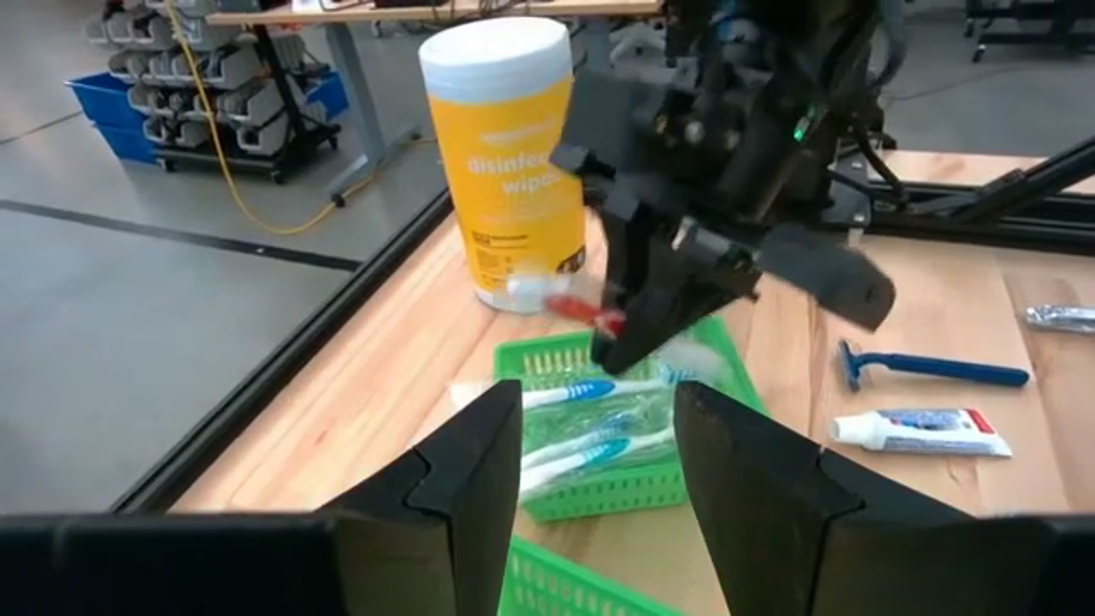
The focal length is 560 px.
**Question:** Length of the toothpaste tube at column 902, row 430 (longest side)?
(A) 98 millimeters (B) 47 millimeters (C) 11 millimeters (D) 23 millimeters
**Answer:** (A)

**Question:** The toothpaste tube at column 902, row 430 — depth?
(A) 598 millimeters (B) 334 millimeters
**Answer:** (B)

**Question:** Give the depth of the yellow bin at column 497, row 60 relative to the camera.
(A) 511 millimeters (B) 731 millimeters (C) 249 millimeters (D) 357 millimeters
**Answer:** (D)

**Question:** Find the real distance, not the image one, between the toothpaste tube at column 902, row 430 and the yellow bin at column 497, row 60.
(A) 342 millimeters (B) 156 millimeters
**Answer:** (A)

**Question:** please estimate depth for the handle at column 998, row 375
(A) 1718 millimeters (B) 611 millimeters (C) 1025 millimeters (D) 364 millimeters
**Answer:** (D)

